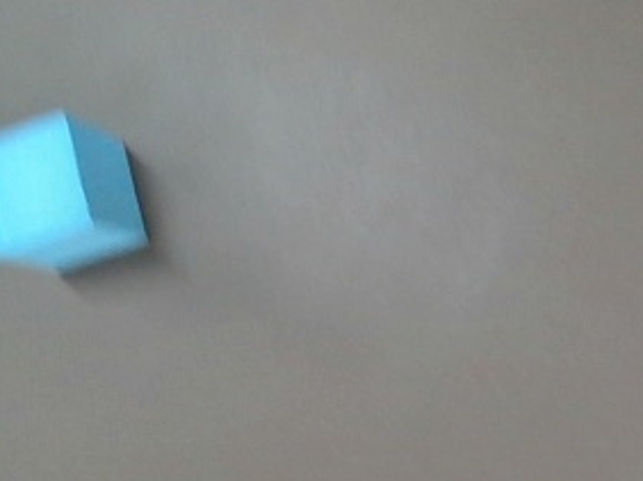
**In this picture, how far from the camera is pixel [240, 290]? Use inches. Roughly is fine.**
20 inches

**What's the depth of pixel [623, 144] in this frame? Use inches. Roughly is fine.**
18 inches

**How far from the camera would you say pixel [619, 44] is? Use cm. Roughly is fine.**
47 centimeters

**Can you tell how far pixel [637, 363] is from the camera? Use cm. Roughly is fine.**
44 centimeters

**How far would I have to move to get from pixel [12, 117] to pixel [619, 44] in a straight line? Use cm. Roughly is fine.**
36 centimeters

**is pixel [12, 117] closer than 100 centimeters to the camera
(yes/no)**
Yes

